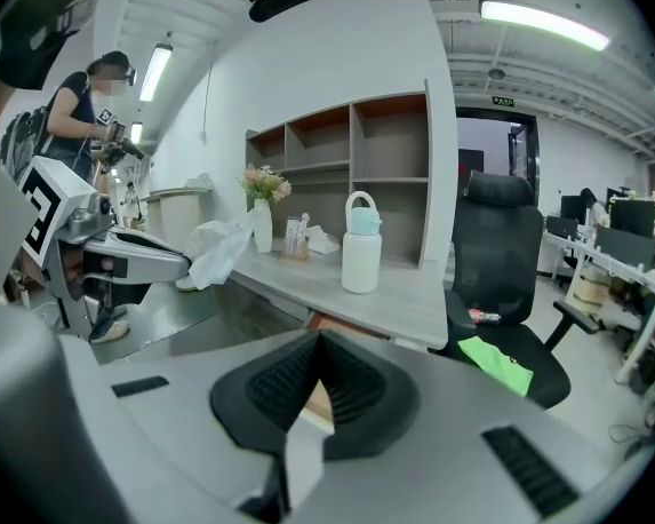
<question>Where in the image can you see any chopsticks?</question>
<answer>The camera can't see the chopsticks from here.</answer>
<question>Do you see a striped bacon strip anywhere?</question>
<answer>Nope.</answer>
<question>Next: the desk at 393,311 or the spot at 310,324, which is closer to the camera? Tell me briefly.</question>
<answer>The desk at 393,311, it seems.</answer>
